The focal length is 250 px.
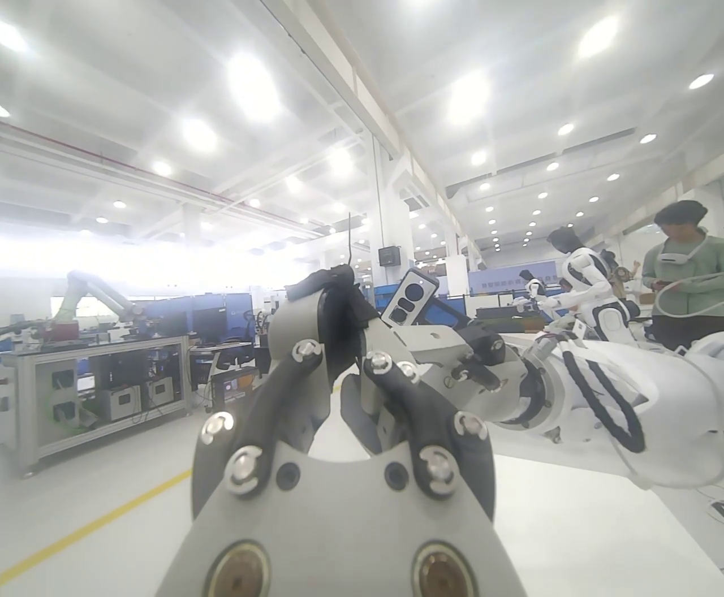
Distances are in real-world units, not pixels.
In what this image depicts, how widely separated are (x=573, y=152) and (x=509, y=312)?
35.803 feet

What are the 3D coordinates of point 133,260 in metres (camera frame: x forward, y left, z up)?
(9.161, 7.803, 1.304)

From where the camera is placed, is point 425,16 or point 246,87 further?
point 246,87

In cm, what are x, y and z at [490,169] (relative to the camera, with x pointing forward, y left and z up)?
(1029.2, -578.3, 517.6)

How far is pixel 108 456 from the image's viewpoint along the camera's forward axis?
2.154m

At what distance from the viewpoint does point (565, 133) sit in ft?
28.532

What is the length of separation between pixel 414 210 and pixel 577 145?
6059 mm

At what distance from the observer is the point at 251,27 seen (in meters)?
5.520

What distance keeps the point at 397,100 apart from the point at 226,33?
4.358 m

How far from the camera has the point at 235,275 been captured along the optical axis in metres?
10.487

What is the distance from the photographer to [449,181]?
432.55 inches

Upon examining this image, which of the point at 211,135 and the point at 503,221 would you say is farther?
the point at 503,221

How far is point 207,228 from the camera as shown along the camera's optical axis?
11.132 m

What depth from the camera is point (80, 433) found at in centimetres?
220.9

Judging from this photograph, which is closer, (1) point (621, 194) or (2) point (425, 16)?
(2) point (425, 16)

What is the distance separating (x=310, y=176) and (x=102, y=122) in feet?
21.038

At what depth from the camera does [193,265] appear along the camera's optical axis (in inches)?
401.94

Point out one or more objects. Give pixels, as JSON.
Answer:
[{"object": "thin black zip tie", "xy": [349, 240]}]
